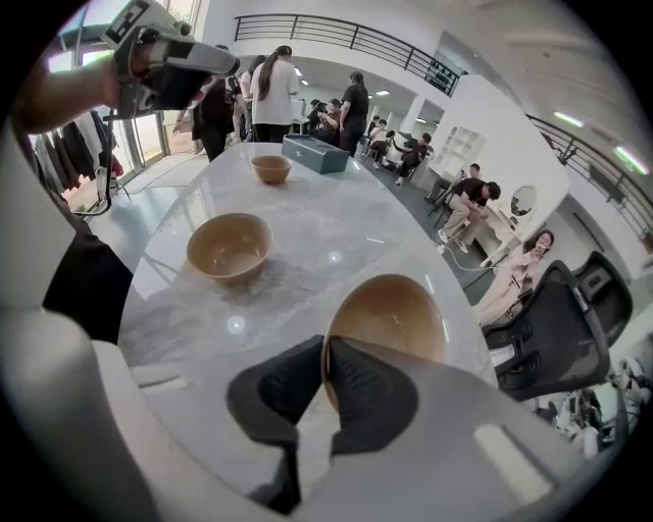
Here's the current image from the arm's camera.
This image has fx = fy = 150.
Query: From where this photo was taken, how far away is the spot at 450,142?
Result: 263.2 centimeters.
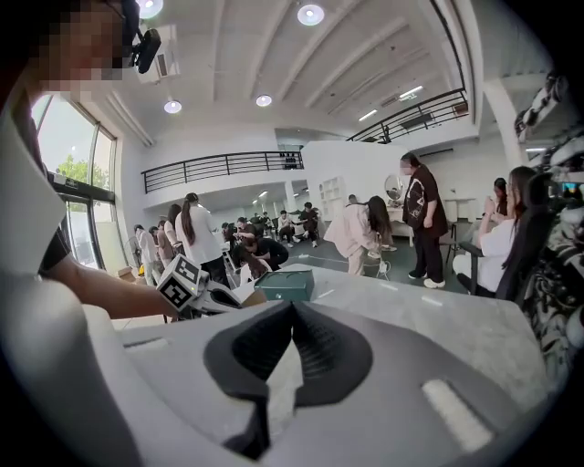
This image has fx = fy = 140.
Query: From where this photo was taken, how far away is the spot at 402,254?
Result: 216.4 centimeters.
